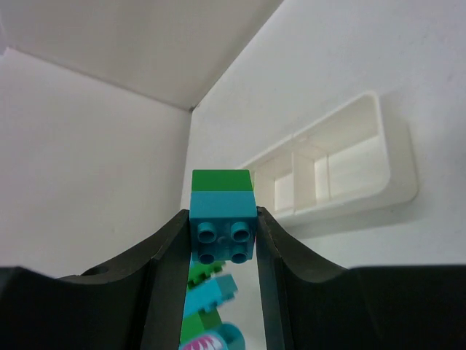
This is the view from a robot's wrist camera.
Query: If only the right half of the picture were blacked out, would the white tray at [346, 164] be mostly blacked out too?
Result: yes
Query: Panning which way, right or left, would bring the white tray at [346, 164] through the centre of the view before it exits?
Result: right
